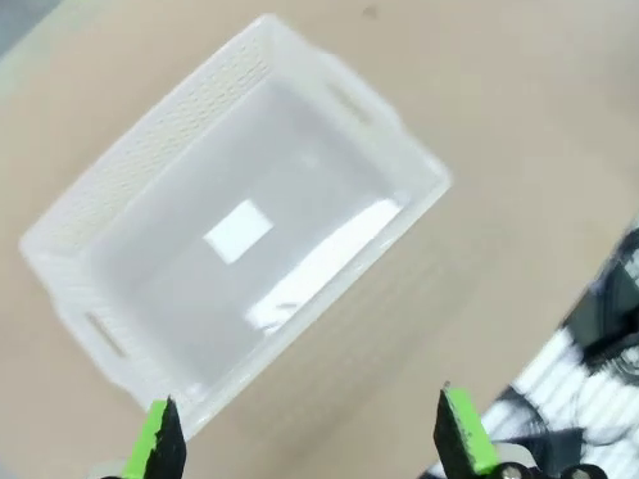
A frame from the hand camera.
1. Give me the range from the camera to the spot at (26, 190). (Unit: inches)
16.2 in
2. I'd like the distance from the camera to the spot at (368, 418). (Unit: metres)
0.389 m
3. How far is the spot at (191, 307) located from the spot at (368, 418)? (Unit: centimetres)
18.6 cm
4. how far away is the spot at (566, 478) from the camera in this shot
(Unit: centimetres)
8.6 cm
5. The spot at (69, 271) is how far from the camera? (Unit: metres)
0.375 m
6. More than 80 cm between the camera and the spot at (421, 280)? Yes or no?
no
